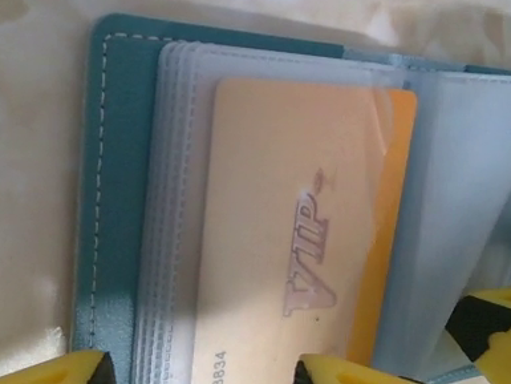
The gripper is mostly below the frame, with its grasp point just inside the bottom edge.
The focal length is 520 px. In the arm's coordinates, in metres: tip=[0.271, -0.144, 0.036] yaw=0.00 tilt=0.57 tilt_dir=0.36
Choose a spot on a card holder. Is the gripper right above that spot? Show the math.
Card holder: pixel (100, 197)
Spot straight below the gripper: (175, 348)
Offset right in the picture ~ -0.011 m
Offset up in the picture ~ 0.030 m
Picture right, in the arm's axes = (cos(yaw), sin(yaw)) = (cos(0.00), sin(0.00)) = (1.000, 0.000)
Picture up, in the arm's axes = (-sin(yaw), cos(yaw)) = (0.000, 1.000)
Move = offset right * picture right + offset up * picture up = -0.011 * (1.000, 0.000) + 0.030 * (0.000, 1.000) = (-0.011, 0.030) m
Target = tip + move = (0.271, -0.144) + (-0.011, 0.030) = (0.260, -0.114) m
Distance to move = sqrt((-0.011)**2 + 0.030**2) = 0.032 m
Lined up (within 0.02 m)? 0.032 >= 0.02, so no
